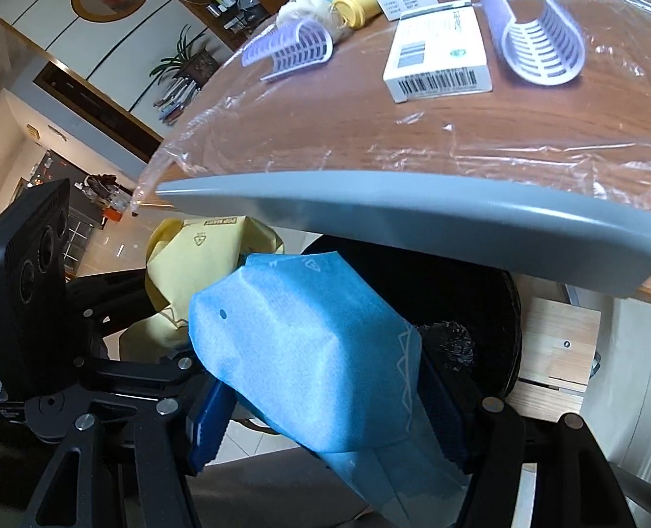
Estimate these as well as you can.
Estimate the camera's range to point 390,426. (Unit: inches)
3 in

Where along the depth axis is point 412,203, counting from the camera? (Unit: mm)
84 mm

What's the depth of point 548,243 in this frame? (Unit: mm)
64 mm

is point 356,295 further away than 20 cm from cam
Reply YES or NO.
NO

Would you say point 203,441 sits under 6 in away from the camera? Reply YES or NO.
YES

